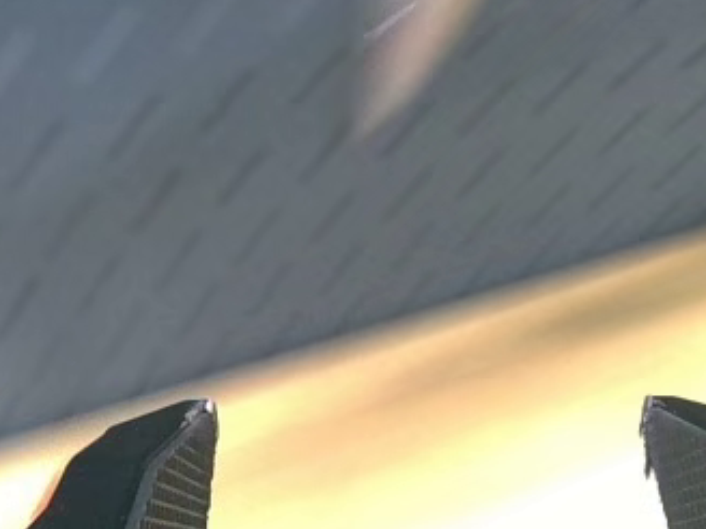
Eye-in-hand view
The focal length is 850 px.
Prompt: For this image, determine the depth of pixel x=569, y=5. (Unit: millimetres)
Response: It's about 215 mm away.

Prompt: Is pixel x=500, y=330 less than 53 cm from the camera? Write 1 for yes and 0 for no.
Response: 1

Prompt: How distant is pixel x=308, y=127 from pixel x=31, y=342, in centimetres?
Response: It comes to 10.5 cm.

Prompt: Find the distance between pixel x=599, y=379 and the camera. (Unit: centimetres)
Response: Close to 26.5 cm.

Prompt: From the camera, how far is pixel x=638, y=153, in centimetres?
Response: 26.6 cm from the camera.

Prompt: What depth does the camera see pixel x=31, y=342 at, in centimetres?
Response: 24.8 cm from the camera.

